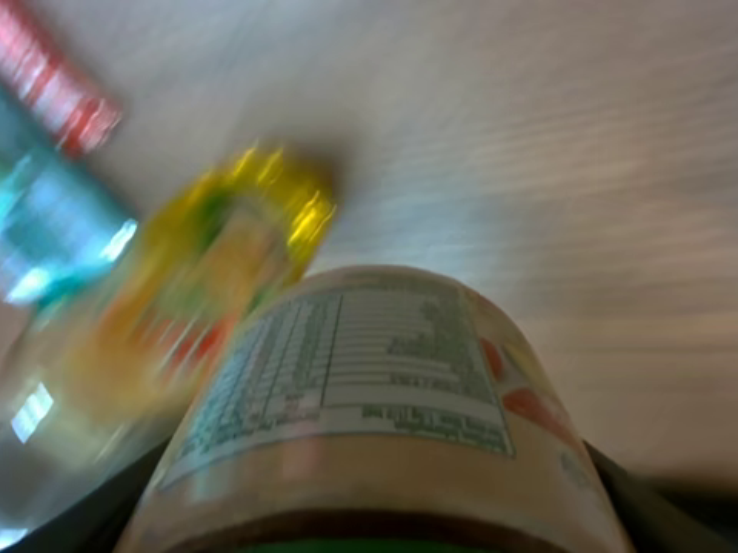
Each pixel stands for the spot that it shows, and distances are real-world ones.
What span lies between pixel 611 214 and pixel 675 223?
2.2 cm

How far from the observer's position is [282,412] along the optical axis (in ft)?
0.198

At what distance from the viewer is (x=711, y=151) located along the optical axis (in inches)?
6.24

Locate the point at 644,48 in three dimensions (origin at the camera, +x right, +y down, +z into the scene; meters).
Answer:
(0.083, -0.069, 0.147)

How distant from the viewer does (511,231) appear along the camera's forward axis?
205 mm

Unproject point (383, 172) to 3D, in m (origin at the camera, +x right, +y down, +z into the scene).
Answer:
(0.006, -0.043, 0.209)

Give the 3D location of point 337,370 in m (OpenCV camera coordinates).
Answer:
(-0.004, 0.012, 0.065)

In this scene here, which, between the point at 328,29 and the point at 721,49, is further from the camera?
the point at 328,29

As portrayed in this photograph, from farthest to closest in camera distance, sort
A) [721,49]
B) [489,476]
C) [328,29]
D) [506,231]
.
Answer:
[506,231] → [328,29] → [721,49] → [489,476]

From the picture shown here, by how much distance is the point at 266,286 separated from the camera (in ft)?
0.654

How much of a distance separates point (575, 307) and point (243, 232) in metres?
0.146

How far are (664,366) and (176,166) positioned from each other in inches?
9.88

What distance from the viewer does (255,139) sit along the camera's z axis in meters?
0.221

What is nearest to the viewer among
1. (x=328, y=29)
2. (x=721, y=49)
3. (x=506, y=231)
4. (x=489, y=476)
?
(x=489, y=476)

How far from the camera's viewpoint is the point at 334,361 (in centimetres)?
6.7

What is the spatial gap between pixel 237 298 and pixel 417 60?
0.108 meters

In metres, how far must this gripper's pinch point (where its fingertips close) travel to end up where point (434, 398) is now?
0.039

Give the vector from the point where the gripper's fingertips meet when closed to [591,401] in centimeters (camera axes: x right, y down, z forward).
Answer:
(11.3, 3.0, 15.9)

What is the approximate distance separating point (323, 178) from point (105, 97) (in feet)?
0.374

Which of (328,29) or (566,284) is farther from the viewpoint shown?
(566,284)

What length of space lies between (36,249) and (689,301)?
370 mm

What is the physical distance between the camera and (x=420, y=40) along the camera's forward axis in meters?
0.169

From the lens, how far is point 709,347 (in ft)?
0.680

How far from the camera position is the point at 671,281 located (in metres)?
0.194

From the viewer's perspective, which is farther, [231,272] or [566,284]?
[566,284]

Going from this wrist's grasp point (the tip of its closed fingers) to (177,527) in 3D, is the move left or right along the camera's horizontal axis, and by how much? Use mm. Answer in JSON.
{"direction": "left", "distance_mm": 22}

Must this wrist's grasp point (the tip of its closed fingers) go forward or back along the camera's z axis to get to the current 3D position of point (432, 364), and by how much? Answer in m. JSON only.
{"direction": "back", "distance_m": 0.028}
